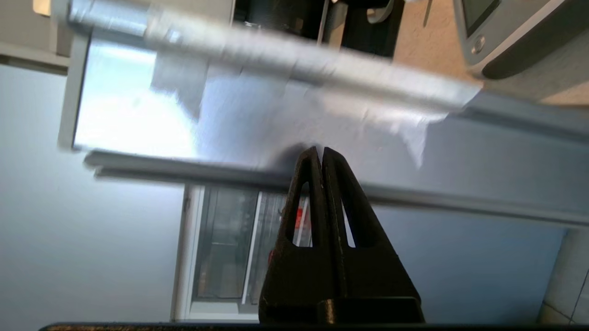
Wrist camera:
Give me the depth of pixel 414,227. Roughly is fine.
=> Pixel 414,227 appears at a camera distance of 82 centimetres.
Give me the depth of pixel 480,306. Roughly is fine.
=> Pixel 480,306 appears at a camera distance of 92 centimetres.
Give me the depth of pixel 528,316. Roughly is fine.
=> Pixel 528,316 appears at a camera distance of 97 centimetres.
